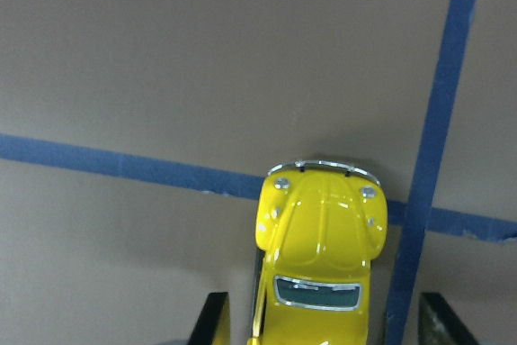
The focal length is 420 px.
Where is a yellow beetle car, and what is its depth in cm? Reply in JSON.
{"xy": [322, 209], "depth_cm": 14.3}
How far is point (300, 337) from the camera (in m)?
0.135
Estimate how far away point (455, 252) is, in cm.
17.3
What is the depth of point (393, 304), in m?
0.176
